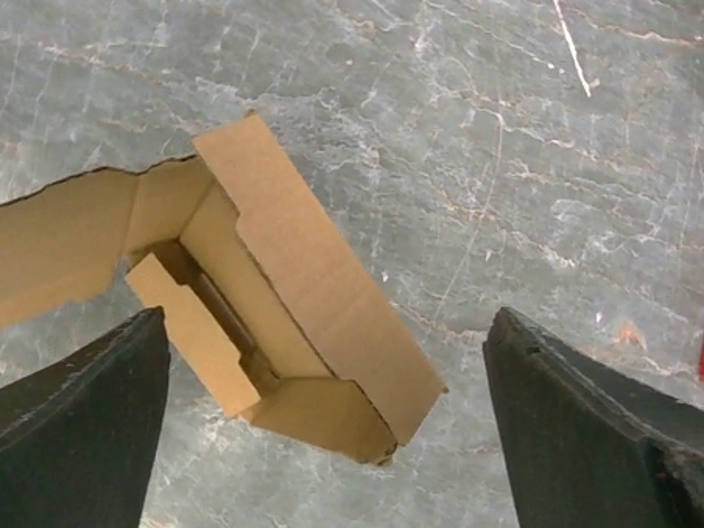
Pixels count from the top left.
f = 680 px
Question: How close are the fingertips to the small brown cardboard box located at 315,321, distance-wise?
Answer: 0.6 centimeters.

